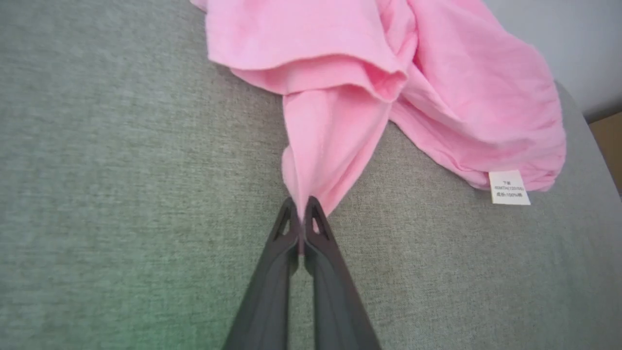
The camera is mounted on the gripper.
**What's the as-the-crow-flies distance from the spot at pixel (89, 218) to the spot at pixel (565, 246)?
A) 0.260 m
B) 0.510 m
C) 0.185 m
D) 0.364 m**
D) 0.364 m

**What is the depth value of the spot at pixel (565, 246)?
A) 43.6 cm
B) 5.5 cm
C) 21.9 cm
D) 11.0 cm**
C) 21.9 cm

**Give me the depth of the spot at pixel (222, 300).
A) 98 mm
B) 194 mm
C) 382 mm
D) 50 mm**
A) 98 mm

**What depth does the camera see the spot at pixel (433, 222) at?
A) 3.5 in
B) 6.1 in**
B) 6.1 in

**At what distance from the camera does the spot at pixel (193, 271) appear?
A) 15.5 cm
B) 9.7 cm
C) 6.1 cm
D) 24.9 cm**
B) 9.7 cm

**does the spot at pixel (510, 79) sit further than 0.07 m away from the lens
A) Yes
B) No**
A) Yes

